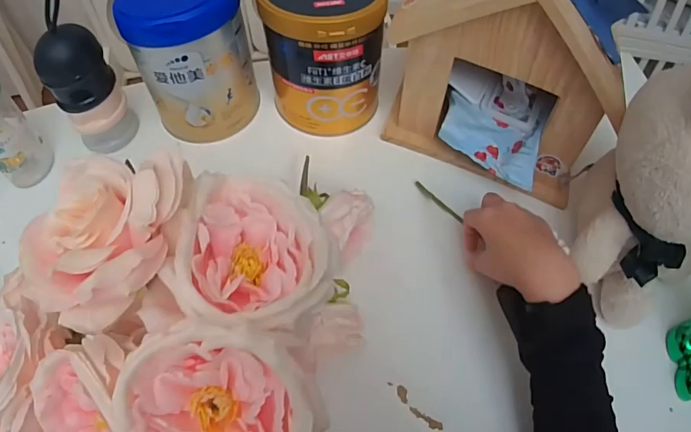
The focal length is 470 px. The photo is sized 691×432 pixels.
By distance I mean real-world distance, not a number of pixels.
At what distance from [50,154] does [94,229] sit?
464 millimetres

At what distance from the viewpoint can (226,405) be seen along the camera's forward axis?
162 millimetres

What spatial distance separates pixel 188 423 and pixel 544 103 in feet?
1.59

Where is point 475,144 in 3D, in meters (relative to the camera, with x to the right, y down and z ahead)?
(0.138, -0.075, 0.477)

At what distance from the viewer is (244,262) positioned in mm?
193

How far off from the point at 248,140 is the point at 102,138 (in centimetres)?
17.9

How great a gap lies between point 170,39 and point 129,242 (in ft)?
0.96

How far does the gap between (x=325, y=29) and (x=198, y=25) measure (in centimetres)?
11.5

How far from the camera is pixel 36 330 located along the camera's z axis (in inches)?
7.04

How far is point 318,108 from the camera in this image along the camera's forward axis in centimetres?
50.5

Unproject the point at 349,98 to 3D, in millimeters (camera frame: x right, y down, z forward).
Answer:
(8, -127, 503)

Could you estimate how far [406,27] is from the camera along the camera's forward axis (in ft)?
1.34

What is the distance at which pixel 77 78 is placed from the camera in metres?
0.43

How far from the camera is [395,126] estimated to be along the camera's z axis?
54.1 cm

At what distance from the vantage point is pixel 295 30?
0.41 meters

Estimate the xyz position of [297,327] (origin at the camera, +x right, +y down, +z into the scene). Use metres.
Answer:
(-0.017, 0.041, 0.168)

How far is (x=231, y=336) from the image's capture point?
0.482 ft

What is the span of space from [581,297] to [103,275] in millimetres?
334
